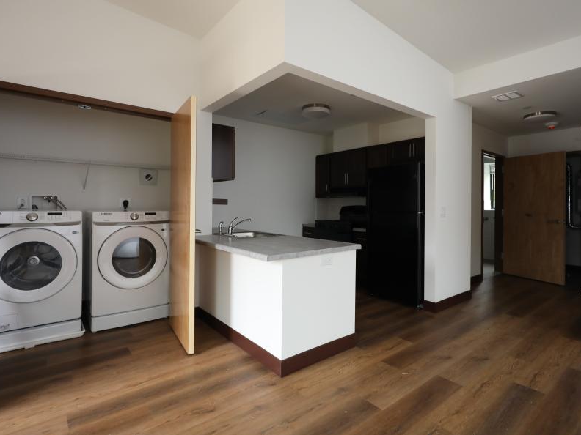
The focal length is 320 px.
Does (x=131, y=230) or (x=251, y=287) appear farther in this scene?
(x=131, y=230)

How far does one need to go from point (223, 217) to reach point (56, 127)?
227 centimetres

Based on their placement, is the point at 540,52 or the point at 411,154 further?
the point at 411,154

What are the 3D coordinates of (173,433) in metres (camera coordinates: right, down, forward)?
(-0.59, 1.09, 1.65)

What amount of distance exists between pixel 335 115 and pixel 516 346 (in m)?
3.64

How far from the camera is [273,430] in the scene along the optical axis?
167 centimetres

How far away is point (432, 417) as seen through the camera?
1766 millimetres

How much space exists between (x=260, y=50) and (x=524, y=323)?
3.54 m

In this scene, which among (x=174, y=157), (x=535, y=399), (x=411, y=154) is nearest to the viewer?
(x=535, y=399)

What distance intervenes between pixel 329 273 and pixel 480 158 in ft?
13.2

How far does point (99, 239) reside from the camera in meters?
2.92

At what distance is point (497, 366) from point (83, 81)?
3.85 m

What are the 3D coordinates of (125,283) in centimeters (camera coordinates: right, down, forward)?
(-153, 61, 304)

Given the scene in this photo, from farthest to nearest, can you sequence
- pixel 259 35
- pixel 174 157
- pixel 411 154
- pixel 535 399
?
pixel 411 154 > pixel 174 157 > pixel 259 35 > pixel 535 399

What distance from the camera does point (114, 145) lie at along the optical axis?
356 centimetres

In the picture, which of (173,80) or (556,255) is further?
(556,255)

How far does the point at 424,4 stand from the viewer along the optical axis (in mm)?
2574

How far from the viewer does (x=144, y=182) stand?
3762mm

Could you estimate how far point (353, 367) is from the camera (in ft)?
7.59

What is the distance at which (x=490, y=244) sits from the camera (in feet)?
22.9

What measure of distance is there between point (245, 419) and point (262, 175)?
4001 mm

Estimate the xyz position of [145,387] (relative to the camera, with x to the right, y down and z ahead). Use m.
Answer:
(-0.92, 1.08, 2.08)

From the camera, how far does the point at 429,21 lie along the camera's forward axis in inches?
111
